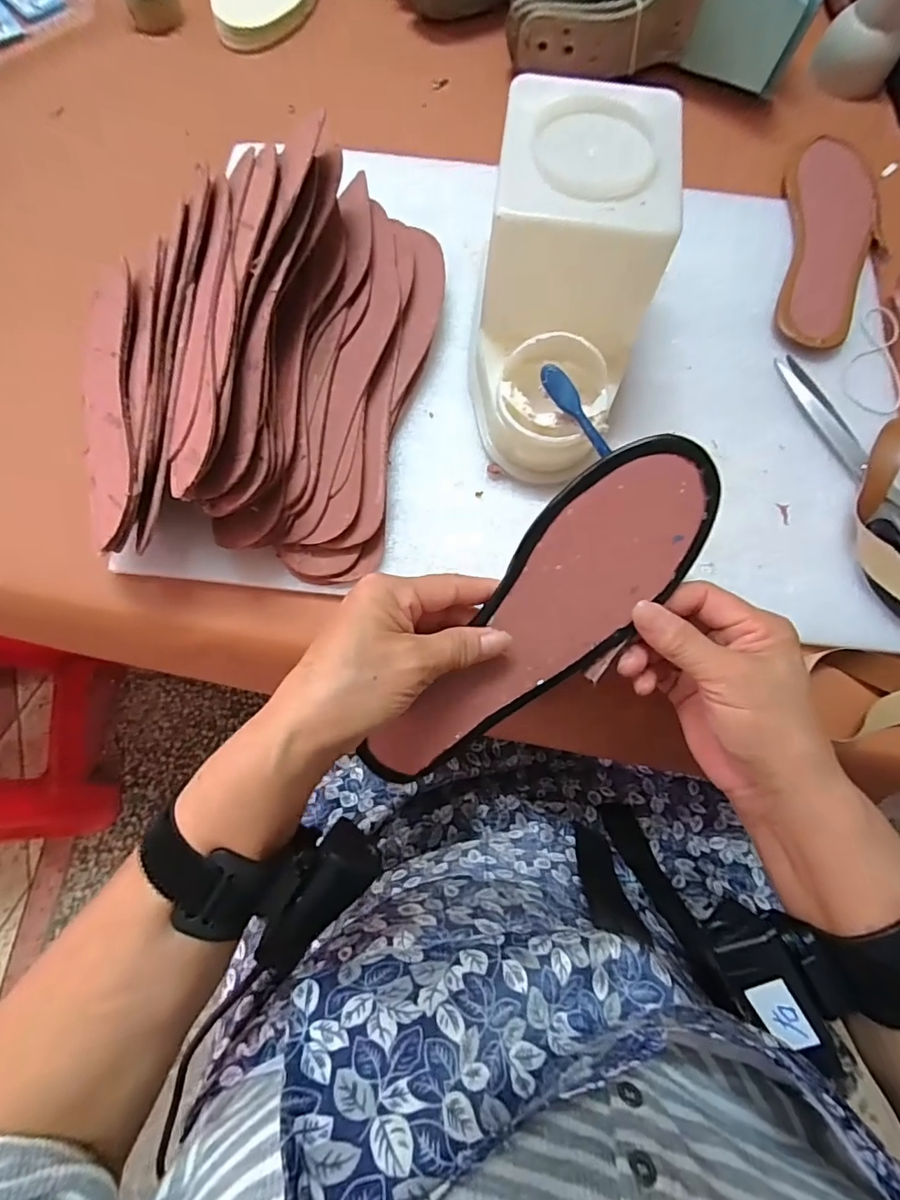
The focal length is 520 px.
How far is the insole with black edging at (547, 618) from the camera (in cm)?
27.5
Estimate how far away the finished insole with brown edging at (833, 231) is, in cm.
39.6
